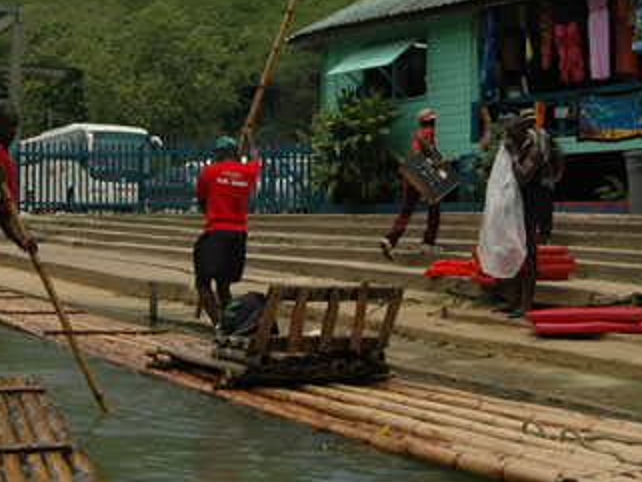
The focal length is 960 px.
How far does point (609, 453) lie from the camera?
189 inches

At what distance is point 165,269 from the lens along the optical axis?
44.5 ft

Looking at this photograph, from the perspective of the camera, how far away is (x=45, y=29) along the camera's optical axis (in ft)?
179

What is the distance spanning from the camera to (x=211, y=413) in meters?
6.11

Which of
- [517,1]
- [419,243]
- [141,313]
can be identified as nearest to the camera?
[141,313]

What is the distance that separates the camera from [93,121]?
4557cm

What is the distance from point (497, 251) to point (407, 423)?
350 cm

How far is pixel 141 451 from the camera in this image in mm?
5206

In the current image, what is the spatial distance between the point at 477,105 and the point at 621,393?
11.2 meters

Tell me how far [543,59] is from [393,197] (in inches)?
145

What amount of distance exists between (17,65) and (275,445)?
12.6 metres

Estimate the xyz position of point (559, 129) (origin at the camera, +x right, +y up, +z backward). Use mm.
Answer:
(3941, 1870, -16219)

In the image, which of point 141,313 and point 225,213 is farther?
point 141,313

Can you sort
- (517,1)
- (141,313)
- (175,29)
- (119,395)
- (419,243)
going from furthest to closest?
(175,29)
(517,1)
(419,243)
(141,313)
(119,395)

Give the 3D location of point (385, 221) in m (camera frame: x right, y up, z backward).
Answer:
(0.96, 0.31, -14.60)

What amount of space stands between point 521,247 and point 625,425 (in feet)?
10.9

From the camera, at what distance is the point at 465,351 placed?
8240 mm

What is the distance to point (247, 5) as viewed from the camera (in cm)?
6977

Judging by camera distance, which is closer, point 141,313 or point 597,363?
point 597,363

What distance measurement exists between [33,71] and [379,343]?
12.1 m

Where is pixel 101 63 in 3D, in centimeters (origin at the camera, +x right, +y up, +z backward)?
(-1043, 844, -4477)

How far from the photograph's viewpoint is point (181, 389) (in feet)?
22.3

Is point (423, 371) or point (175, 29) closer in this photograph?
point (423, 371)
